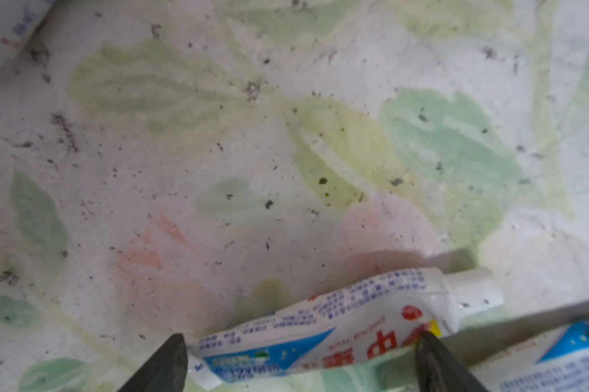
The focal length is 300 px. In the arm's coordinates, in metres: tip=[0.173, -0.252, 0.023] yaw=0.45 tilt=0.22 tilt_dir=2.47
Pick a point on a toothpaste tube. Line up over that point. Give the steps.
Toothpaste tube: at (326, 329)
Going straight down, the gripper lands at: (305, 351)
Error right in the picture ~ 0.006 m
Error up in the picture ~ 0.008 m
Picture right, in the arm's axes = (cos(yaw), sin(yaw)) = (cos(0.45), sin(0.45)) = (0.900, 0.435)
Picture up, in the arm's axes = (-sin(yaw), cos(yaw)) = (-0.435, 0.900)
Move = error right * picture right + error up * picture up = 0.006 * (0.900, 0.435) + 0.008 * (-0.435, 0.900) = (0.002, 0.010) m
Target = tip + move = (0.173, -0.252) + (0.002, 0.010) = (0.175, -0.242) m
Length of the move = sqrt(0.002**2 + 0.010**2) = 0.010 m
Lined up before moving (within 0.02 m)? 0.010 < 0.02, so yes
